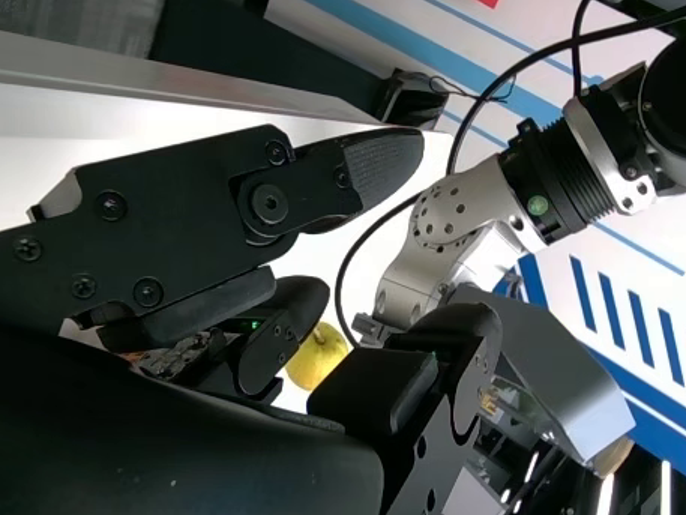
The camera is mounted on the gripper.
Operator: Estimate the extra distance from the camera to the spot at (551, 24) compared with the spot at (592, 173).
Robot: roughly 52.2 cm
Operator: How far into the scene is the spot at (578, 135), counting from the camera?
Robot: roughly 29.3 cm
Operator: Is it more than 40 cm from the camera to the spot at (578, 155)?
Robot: no
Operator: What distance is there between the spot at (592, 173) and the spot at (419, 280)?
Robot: roughly 10.4 cm
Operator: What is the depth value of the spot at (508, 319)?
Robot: roughly 27.4 cm
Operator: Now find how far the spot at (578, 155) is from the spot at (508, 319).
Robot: roughly 9.5 cm
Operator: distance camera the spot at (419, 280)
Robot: roughly 31.4 cm
